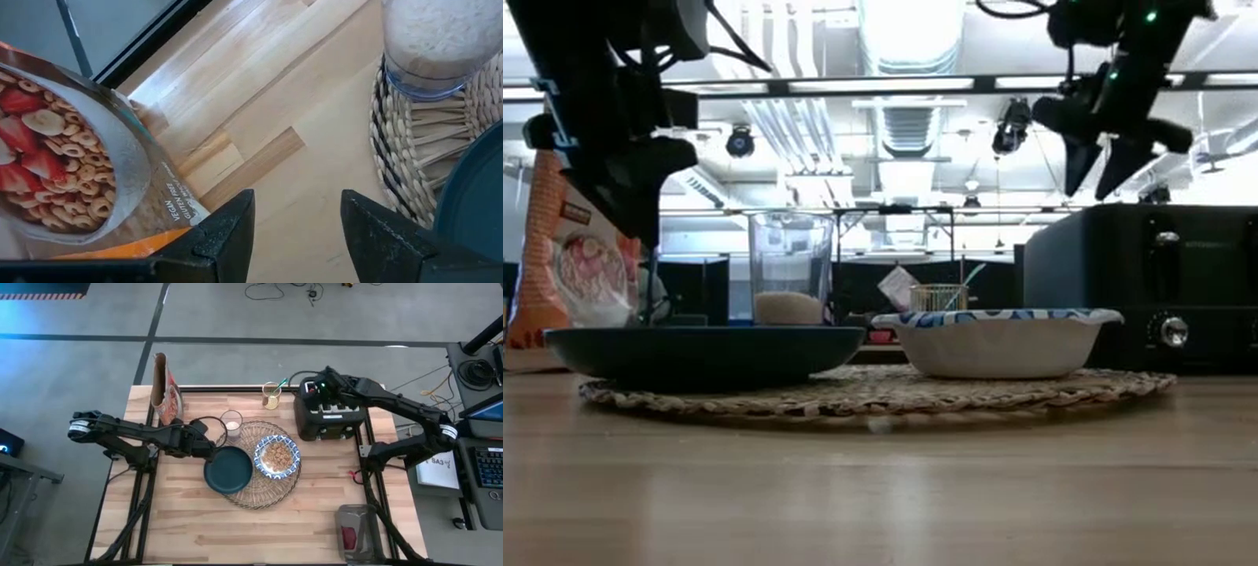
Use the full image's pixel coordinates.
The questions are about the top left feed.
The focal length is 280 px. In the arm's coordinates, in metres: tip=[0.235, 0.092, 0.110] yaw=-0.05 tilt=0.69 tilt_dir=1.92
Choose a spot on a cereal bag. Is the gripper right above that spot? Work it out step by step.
Cereal bag: pixel (64, 158)
Spot straight below the gripper: (332, 217)
Error right in the picture ≈ -0.165 m
Error up in the picture ≈ 0.036 m
Picture right, in the arm's axes = (cos(yaw), sin(yaw)) = (cos(-0.05), sin(-0.05)) = (0.999, -0.050)
Picture up, in the arm's axes = (-sin(yaw), cos(yaw)) = (0.050, 0.999)
Move = error right × picture right + error up × picture up = -0.165 × (0.999, -0.050) + 0.036 × (0.050, 0.999) = (-0.163, 0.044) m
Target = tip + move = (0.235, 0.092) + (-0.163, 0.044) = (0.072, 0.136) m
Distance to move = √((-0.163)² + 0.044²) = 0.169 m
Lined up (within 0.02 m)? 0.169 ≥ 0.02, so no
